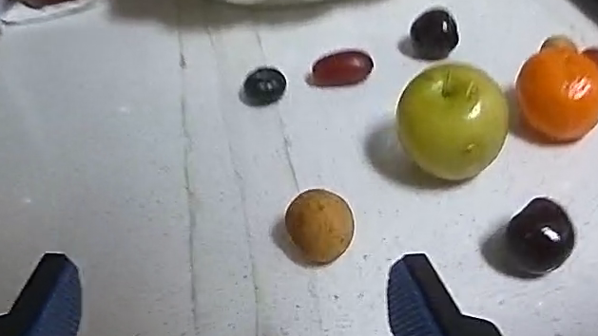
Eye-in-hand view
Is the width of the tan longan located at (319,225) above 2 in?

nope

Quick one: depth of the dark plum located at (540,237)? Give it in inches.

roughly 7 in

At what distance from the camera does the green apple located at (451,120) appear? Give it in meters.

roughly 0.22 m

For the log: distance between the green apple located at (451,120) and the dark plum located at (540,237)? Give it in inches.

roughly 2 in

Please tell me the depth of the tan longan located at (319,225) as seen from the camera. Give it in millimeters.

roughly 213 mm

